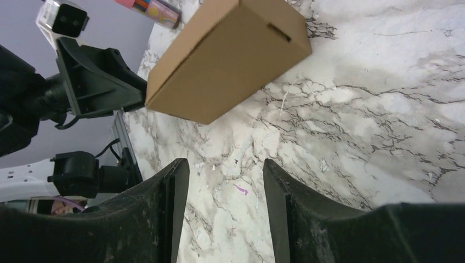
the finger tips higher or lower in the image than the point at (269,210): Higher
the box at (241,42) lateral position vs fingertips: Right by 12 millimetres
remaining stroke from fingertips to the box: 112 millimetres
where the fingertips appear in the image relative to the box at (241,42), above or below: Below
